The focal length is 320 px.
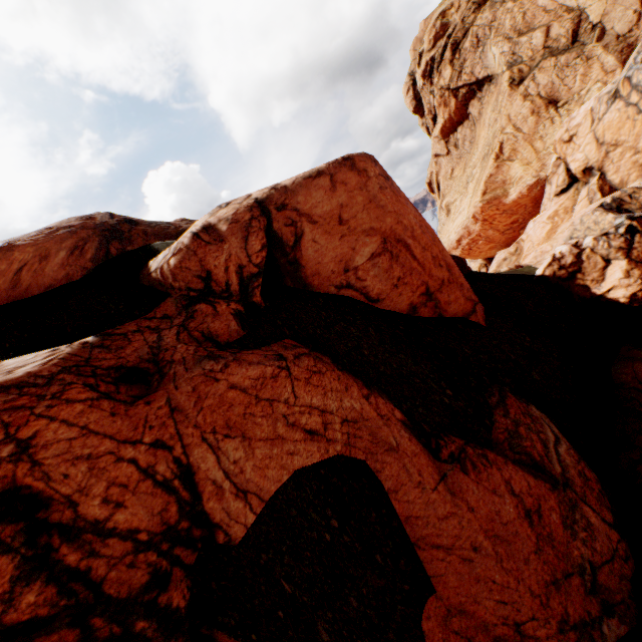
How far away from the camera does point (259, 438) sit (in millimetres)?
4613

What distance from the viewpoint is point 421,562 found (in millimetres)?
4277

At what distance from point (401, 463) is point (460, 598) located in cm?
168

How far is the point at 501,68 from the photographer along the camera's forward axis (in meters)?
26.6

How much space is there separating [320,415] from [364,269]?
3.24 m

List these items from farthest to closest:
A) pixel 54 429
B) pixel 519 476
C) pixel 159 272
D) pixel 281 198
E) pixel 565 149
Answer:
pixel 565 149 → pixel 281 198 → pixel 159 272 → pixel 519 476 → pixel 54 429

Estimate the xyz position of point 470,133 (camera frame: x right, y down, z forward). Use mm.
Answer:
(14439, -18013, 30906)

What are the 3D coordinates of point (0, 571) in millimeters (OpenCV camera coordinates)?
(-2845, 2222, 2850)

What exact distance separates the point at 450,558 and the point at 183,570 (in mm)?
3372

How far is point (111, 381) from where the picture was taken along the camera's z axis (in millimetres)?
4562

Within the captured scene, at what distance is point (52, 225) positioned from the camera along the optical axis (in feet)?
26.7

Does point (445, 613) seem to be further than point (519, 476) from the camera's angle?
No

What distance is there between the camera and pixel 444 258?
771 centimetres

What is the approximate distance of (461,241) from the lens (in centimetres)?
3077

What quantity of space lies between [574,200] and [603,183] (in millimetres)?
2822

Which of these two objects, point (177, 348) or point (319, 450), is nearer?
point (319, 450)

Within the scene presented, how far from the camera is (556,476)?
5156mm

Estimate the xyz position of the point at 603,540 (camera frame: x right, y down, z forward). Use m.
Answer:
(4.28, 3.32, 4.86)

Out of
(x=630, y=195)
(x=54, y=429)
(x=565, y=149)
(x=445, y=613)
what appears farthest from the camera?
(x=565, y=149)

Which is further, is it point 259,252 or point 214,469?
point 259,252

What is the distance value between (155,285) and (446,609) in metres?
6.93

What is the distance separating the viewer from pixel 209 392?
468cm

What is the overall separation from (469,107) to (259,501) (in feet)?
123
